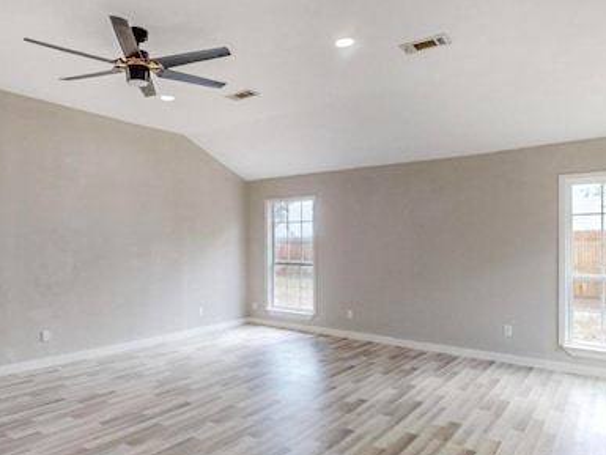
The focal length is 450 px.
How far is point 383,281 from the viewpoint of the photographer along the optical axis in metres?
6.31

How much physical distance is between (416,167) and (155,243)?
3750mm

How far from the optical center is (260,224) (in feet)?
25.3

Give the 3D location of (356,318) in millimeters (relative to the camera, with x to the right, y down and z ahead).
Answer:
(801, 1357, 6588)

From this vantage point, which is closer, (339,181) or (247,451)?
(247,451)

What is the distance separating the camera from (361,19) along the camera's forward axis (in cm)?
304

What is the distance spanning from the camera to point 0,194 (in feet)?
16.0

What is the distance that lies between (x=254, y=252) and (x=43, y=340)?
3.47 m

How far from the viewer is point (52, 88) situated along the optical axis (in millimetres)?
4759

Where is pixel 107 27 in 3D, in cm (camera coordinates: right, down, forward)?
(-139, -142, 326)

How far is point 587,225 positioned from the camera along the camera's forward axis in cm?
486

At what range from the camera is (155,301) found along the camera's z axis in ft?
20.6

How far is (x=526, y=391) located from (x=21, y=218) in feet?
18.3

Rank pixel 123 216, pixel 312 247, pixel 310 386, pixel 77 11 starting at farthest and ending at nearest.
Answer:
pixel 312 247
pixel 123 216
pixel 310 386
pixel 77 11

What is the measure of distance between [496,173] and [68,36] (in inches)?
180

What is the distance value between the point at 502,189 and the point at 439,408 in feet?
9.07

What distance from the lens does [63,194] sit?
5.39 metres

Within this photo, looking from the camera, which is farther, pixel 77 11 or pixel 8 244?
pixel 8 244

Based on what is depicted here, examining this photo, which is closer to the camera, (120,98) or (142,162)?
(120,98)

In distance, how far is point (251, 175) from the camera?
24.9ft

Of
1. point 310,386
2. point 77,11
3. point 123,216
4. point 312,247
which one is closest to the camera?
point 77,11

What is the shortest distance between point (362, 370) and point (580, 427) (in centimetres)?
216

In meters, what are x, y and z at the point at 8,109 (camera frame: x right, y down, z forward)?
(-3.17, -1.27, 4.94)
